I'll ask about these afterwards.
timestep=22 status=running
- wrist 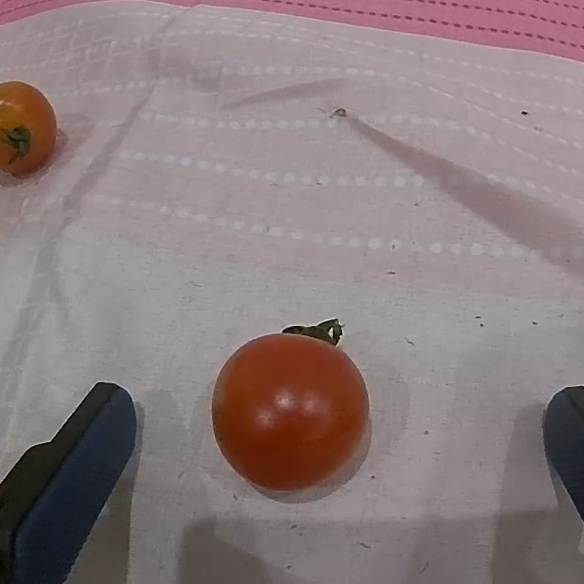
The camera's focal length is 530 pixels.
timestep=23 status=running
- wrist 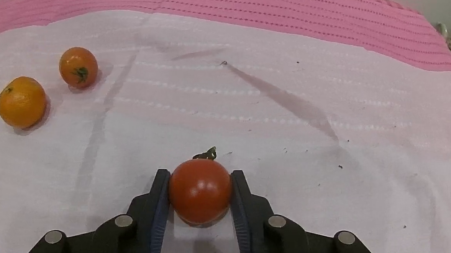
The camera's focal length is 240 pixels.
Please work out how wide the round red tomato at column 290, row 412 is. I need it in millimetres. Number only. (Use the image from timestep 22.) 30
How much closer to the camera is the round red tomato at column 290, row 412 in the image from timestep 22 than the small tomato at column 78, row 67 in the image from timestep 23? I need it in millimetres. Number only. 62
